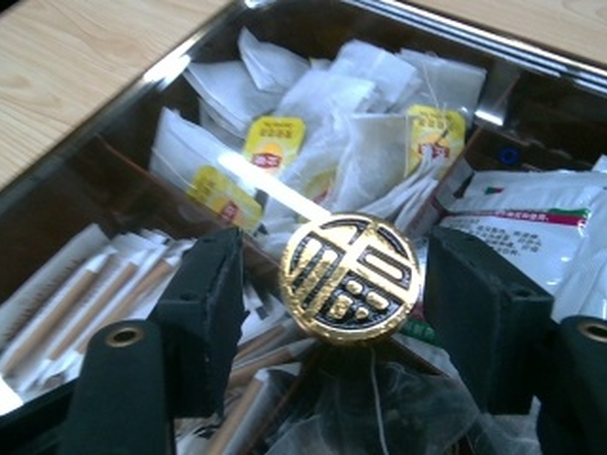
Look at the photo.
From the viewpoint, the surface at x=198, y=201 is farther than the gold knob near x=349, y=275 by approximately 5.3 cm.
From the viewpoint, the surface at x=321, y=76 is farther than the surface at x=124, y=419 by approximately 13.2 cm.
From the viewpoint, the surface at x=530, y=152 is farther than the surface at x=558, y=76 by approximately 2.9 cm.
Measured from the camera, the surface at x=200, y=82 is 18.2 cm away.
